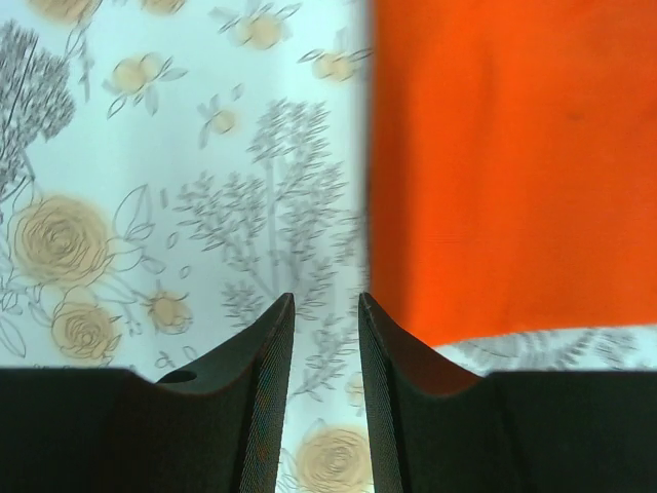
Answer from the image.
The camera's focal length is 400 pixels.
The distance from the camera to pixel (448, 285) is 0.196 meters.
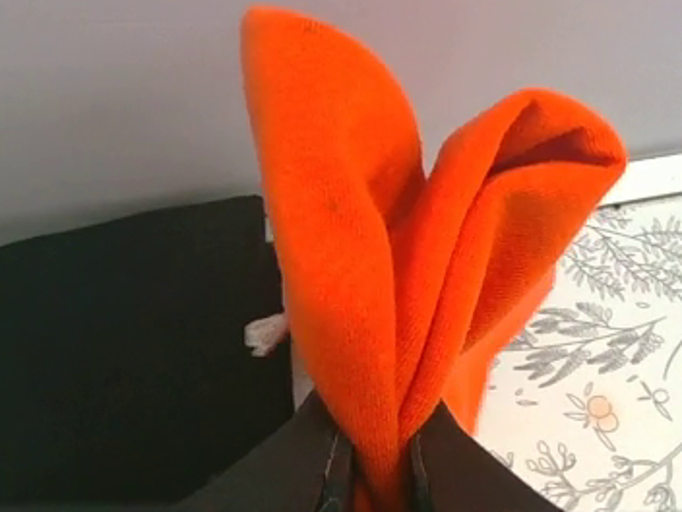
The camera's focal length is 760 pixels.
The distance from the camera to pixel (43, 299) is 0.360 meters.
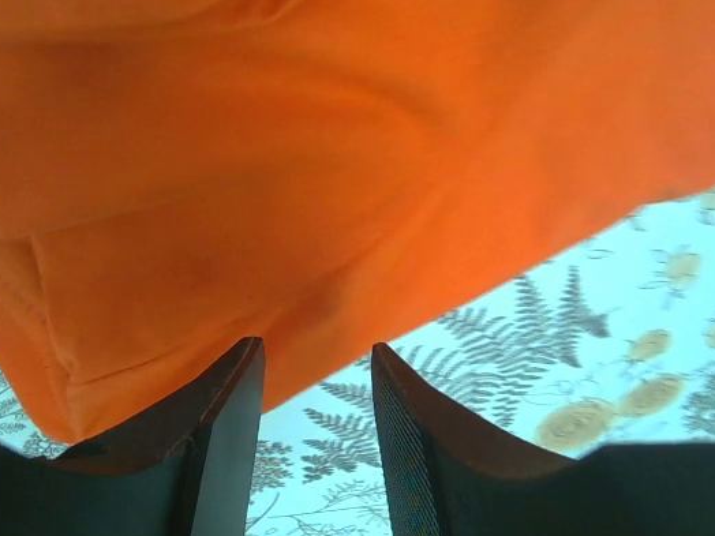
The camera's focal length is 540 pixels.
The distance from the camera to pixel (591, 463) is 0.036 meters.
